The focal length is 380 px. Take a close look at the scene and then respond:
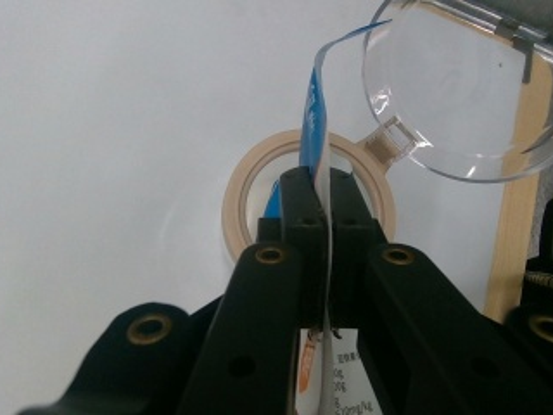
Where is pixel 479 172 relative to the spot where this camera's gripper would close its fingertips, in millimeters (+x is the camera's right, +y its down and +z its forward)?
(67, -16, 35)

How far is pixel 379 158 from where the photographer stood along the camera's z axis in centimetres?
18.0

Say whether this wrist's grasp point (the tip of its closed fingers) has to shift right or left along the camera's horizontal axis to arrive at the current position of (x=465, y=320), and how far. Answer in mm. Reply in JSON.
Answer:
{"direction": "right", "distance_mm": 17}

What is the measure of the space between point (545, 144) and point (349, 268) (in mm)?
91

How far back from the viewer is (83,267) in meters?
0.24

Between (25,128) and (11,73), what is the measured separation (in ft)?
0.13

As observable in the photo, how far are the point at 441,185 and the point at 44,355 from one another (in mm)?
292

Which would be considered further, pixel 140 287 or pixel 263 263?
pixel 140 287

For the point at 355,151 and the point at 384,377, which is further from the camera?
the point at 355,151

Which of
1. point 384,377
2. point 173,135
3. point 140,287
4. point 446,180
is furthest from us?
point 446,180

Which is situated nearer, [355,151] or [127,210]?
[355,151]

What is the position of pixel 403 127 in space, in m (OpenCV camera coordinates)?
(0.055, -0.035, 0.160)

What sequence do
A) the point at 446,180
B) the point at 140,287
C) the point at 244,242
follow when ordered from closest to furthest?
1. the point at 244,242
2. the point at 140,287
3. the point at 446,180

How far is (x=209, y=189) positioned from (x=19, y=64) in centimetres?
15.1

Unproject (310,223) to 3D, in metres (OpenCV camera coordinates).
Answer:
(0.008, 0.004, 0.090)

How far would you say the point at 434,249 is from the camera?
0.28m

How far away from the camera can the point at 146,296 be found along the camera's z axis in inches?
9.41

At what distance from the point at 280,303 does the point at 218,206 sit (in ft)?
0.64

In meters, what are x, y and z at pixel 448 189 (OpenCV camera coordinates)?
(0.134, -0.014, 0.287)

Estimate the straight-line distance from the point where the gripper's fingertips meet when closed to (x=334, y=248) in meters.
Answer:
0.02

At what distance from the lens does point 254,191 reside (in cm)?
17.4

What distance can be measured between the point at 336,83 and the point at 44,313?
0.25 meters

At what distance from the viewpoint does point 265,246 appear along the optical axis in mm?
83

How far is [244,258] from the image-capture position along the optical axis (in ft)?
0.26

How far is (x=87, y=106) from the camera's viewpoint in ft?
0.84

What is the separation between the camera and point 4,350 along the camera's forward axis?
0.727 feet

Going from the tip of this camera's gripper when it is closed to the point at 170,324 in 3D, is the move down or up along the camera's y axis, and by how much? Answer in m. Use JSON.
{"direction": "down", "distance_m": 0.017}
